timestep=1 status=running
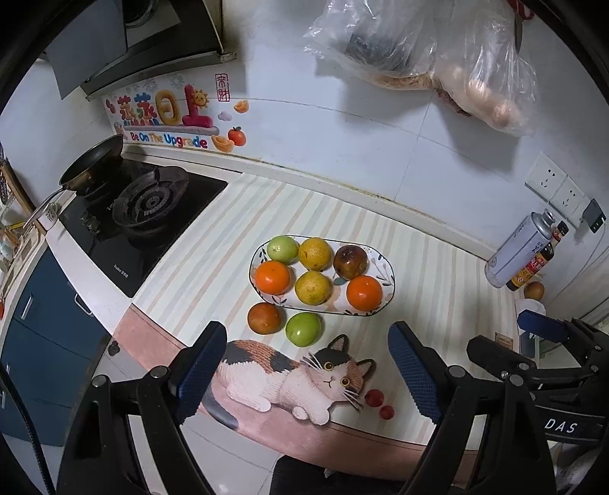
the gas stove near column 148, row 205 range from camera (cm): 54
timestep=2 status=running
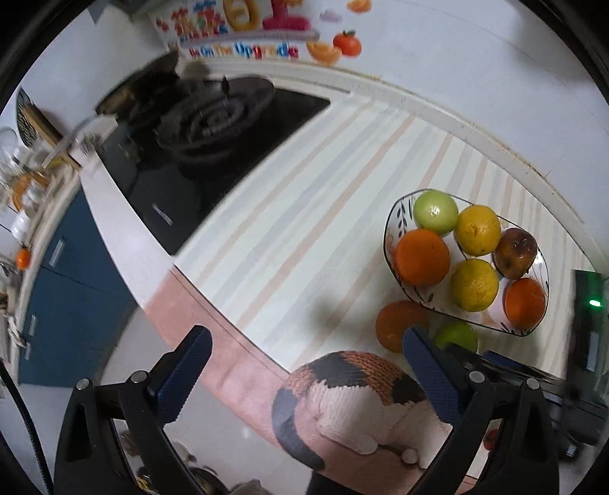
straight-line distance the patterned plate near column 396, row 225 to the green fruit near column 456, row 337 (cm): 15
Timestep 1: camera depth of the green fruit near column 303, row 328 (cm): 36
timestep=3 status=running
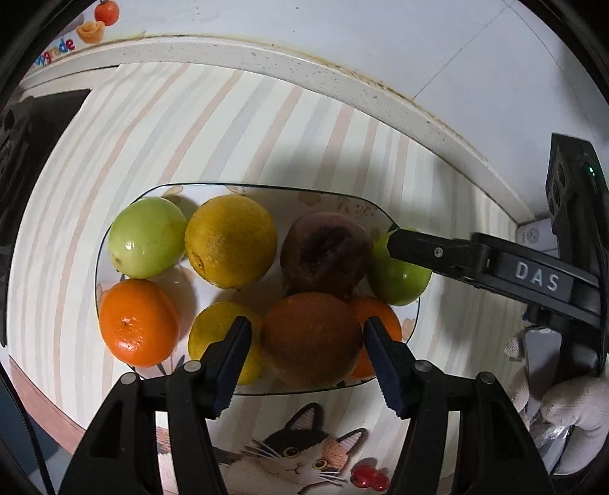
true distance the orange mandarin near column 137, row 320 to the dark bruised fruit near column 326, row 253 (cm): 12
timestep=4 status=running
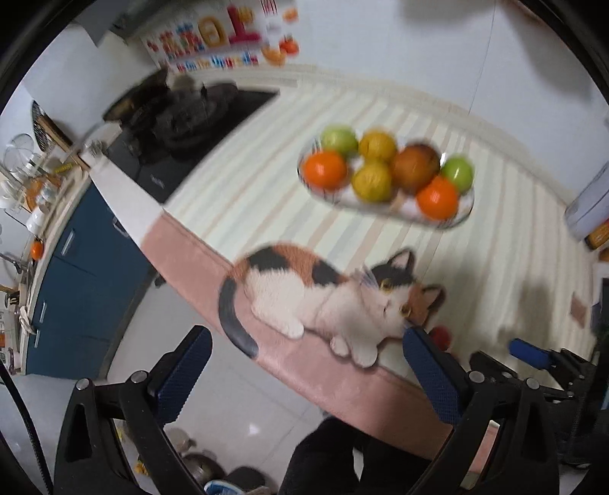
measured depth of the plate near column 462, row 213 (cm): 28
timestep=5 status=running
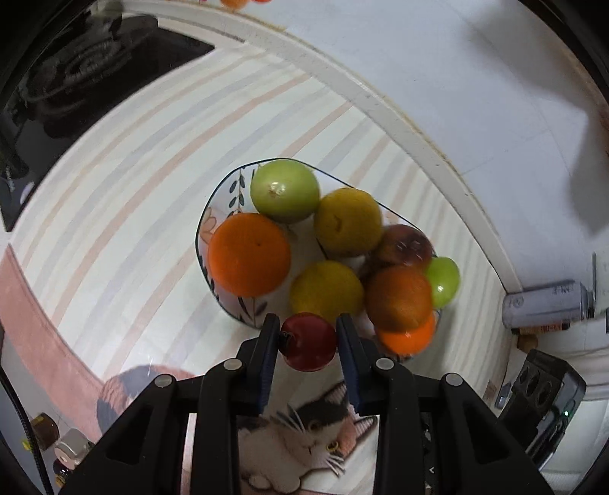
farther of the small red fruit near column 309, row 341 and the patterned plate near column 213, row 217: patterned plate
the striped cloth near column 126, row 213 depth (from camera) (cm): 17
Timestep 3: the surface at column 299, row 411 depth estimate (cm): 18
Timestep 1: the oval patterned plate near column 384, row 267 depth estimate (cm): 46
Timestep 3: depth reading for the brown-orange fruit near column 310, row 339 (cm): 9
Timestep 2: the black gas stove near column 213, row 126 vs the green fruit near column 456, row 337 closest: green fruit
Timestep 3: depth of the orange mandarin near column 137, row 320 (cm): 11
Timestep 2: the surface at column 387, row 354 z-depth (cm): 24
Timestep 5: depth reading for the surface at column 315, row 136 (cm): 27
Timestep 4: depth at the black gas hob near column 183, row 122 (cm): 49
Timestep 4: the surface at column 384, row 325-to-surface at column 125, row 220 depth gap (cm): 15
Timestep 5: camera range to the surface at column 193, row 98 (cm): 21
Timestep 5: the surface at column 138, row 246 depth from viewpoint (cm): 17
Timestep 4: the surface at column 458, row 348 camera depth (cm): 24
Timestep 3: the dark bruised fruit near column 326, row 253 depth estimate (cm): 14
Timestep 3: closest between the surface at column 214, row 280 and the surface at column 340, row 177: surface at column 214, row 280
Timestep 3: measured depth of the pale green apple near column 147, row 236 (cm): 12
